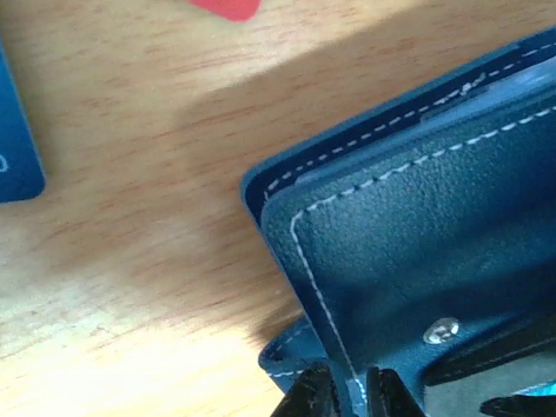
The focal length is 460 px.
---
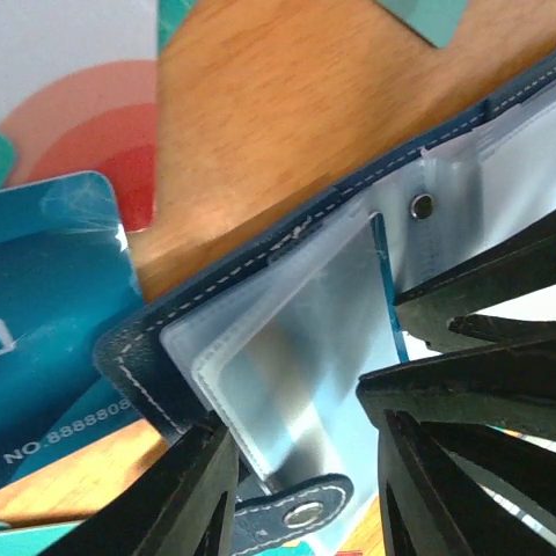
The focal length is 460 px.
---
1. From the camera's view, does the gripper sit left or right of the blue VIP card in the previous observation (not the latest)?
right
